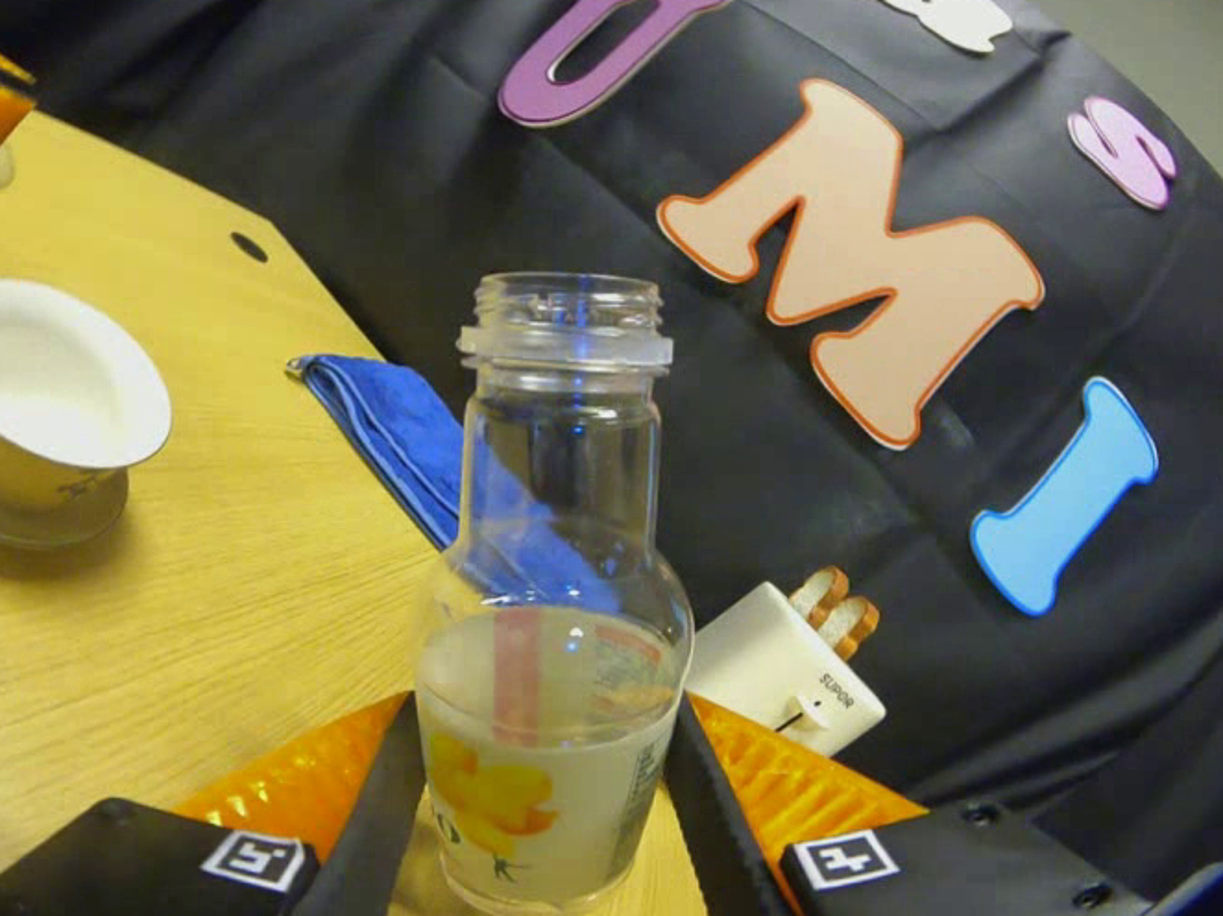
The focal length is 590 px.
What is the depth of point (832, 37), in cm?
47.3
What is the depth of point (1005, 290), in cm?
44.9
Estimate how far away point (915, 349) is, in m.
0.479
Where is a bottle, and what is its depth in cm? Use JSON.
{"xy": [557, 612], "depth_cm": 8.8}
